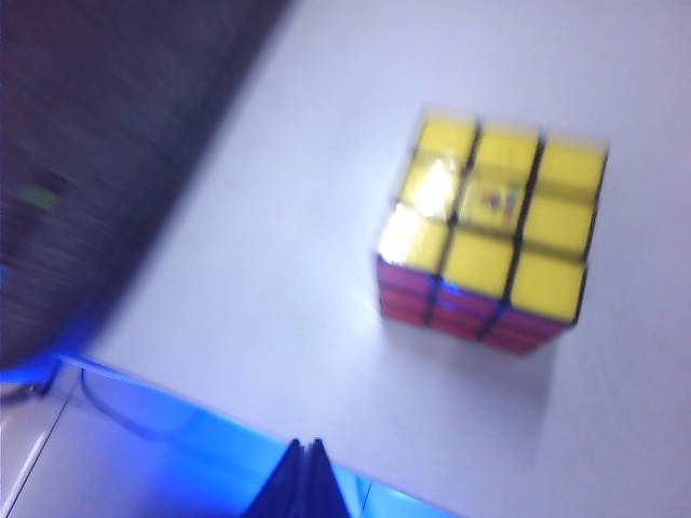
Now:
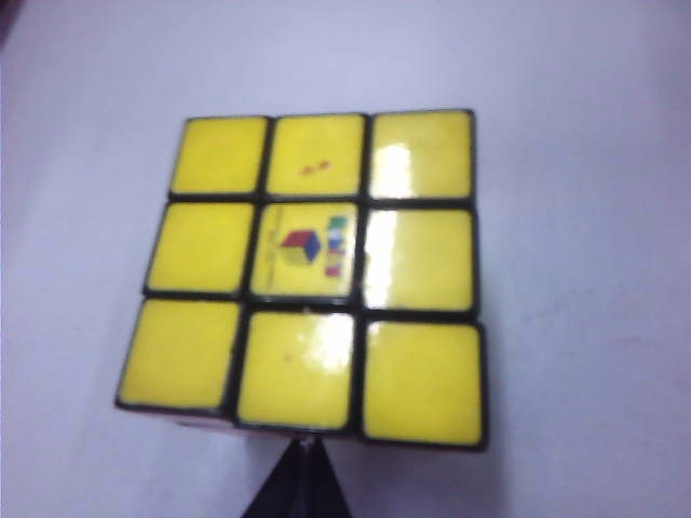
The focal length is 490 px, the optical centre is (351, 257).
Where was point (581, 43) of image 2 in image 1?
out of view
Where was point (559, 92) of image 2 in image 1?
out of view
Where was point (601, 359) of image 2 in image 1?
out of view
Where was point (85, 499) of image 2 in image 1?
hidden
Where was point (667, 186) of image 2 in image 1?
out of view
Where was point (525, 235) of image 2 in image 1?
out of view
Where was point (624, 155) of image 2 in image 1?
out of view
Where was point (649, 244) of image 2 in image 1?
out of view
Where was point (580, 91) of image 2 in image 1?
out of view
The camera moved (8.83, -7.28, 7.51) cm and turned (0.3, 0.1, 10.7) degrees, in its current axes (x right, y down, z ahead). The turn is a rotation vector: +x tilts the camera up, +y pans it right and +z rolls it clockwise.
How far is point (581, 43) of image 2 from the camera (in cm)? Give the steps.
In image 1: out of view, so can't triangulate
Depth ≈ 15.6 cm
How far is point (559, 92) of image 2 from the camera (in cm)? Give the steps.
In image 1: out of view, so can't triangulate
Depth ≈ 15.1 cm
